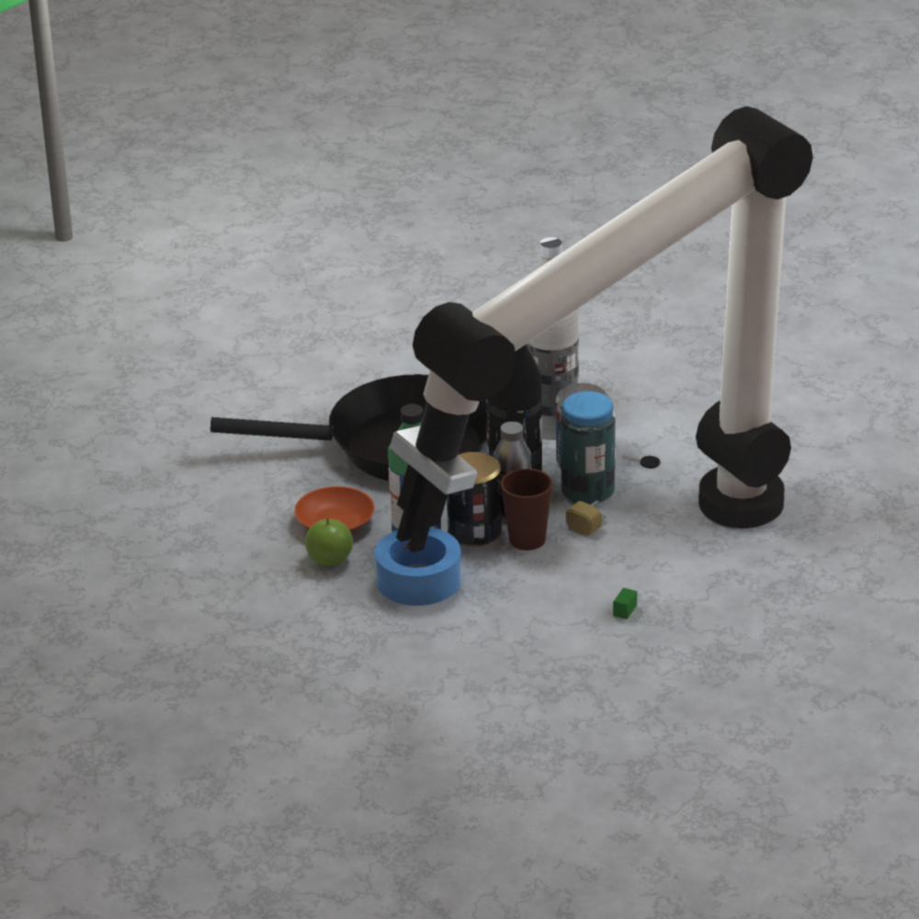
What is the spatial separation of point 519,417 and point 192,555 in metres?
0.481

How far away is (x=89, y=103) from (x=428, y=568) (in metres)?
1.590

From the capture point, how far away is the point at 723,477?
404.0cm

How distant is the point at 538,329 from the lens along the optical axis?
143.31 inches

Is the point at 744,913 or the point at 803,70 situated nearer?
the point at 744,913

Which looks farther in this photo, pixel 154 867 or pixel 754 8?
pixel 754 8

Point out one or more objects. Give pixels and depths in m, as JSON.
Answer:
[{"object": "key", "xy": [645, 460], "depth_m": 4.184}, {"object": "cup", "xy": [527, 506], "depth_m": 3.965}]

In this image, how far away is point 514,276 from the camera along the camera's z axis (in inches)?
182.29

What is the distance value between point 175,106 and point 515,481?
4.656 ft

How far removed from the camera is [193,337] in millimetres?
4499

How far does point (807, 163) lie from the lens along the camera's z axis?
3.783 meters

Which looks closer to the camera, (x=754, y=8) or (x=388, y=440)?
(x=388, y=440)

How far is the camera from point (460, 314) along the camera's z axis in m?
3.612

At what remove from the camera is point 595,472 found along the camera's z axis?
4.068 meters

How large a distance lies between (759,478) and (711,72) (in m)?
1.387

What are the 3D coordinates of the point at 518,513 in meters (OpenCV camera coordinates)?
(0.079, 0.072, 3.975)

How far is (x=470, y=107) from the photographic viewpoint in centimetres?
511.3

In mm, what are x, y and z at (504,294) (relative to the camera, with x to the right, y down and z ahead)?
(56, -202, 3637)
